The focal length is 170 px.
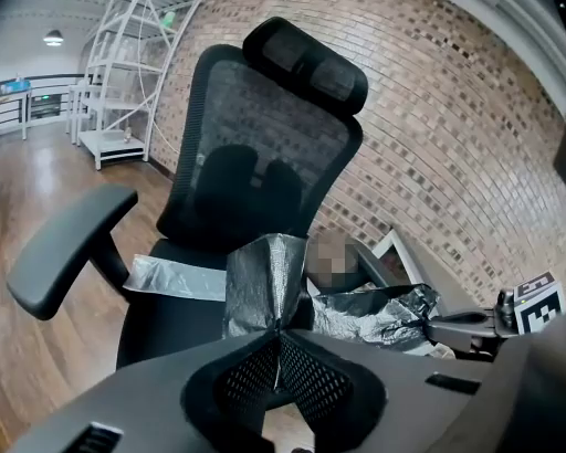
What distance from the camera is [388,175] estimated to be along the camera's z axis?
0.859 m

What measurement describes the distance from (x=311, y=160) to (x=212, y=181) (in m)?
0.284

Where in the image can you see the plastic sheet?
[266,277]

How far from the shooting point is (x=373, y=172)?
2.921ft

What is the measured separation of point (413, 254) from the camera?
21.06 inches

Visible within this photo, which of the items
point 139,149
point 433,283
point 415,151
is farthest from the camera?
point 139,149

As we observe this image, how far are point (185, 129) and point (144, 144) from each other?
6.455 feet

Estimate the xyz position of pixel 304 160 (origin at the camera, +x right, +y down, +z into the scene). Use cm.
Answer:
(6.3, -19.3, 47.4)

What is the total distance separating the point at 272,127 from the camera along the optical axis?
412 millimetres

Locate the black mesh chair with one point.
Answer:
[260,150]

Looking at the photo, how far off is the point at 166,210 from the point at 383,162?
1044 millimetres

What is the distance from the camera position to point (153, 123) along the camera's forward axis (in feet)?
4.660

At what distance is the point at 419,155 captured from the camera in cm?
75.5

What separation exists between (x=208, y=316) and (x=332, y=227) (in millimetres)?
931

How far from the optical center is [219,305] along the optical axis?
0.361 m

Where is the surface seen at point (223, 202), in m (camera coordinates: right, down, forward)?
(-0.163, -0.067, 0.447)

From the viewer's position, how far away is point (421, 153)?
744 millimetres

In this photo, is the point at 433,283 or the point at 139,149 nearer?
the point at 433,283
